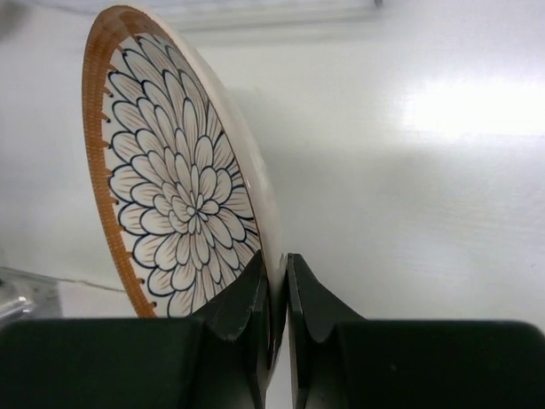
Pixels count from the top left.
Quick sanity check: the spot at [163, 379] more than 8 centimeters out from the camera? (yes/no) no
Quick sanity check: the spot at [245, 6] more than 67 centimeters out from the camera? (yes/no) no
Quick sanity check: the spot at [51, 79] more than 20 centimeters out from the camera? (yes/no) yes
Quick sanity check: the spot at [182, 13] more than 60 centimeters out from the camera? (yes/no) no
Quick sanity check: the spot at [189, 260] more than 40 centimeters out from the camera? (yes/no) no
